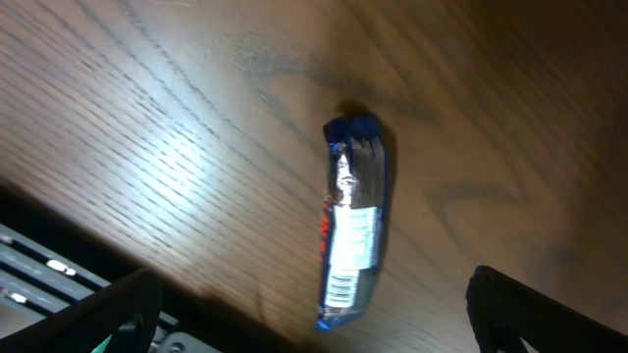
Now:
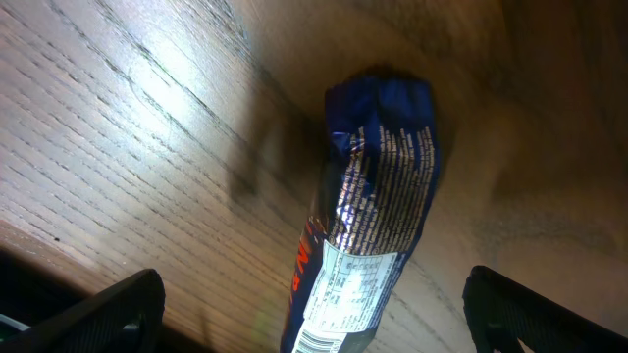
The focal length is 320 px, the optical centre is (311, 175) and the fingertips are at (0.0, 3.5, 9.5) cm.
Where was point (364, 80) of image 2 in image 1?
[341, 118]
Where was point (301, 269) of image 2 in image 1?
[325, 234]
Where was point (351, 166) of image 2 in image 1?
[341, 158]
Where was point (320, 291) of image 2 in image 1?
[337, 241]
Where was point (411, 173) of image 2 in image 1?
[372, 159]
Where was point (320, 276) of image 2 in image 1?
[336, 231]
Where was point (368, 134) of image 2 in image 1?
[346, 142]
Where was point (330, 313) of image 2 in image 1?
[345, 255]
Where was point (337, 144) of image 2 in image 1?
[332, 150]
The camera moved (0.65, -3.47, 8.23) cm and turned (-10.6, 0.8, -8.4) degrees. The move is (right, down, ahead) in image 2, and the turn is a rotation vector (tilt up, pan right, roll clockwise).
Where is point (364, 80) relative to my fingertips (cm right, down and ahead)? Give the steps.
In image 1: (341, 118)
Lens distortion: small, but the parallax is too slight for a reliable depth
Estimated depth ~ 8.3 cm
Right of the camera = (x - centre x) * depth / focal length = (364 - 311) * 8.3 / 320 = 1.4 cm
Down from the camera = (y - centre y) * depth / focal length = (80 - 175) * 8.3 / 320 = -2.5 cm
From the fingertips = (right, down, depth) - fingertips = (1.4, -2.5, 8.3) - (0.0, 3.5, 9.5) = (1.4, -6.0, -1.2) cm
Would the fingertips close on that exact spot? no
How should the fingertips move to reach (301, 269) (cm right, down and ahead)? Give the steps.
In image 1: (325, 234)
Lens distortion: small
Without the rotation = (325, 234) rotated by (10.6, -0.8, 8.4) degrees = (316, 175)
Disparity in y = 175 - 269 = -94 px
Pixels from centre = 175 - 175 = 0 px
Depth = (focal length * move down - pixels from centre * move ahead) / disparity = (320 * (-3.47) - 0 * 8.23) / (-94) = (-1110.4 - 0) / (-94) = -1110.4 / (-94) = 11.8 cm
Right of the camera = (x - centre x) * depth / focal length = (301 - 311) * 11.8 / 320 = -0.4 cm
Down from the camera = (y - centre y) * depth / focal length = (269 - 175) * 11.8 / 320 = 3.5 cm
From the fingertips = (right, down, depth) - fingertips = (-0.4, 3.5, 11.8) - (0.0, 3.5, 9.5) = (-0.4, 0.0, 2.3) cm
Would the fingertips close on that exact spot? no
